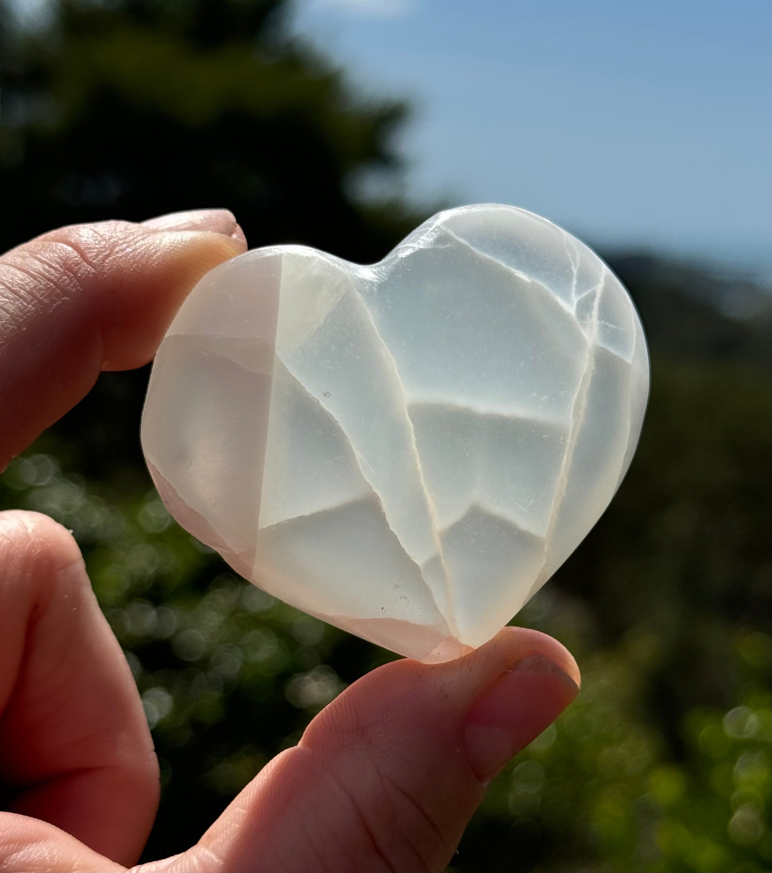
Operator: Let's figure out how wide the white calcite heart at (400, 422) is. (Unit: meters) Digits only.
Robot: 0.057
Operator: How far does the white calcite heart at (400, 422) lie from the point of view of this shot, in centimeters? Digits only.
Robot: 15.2
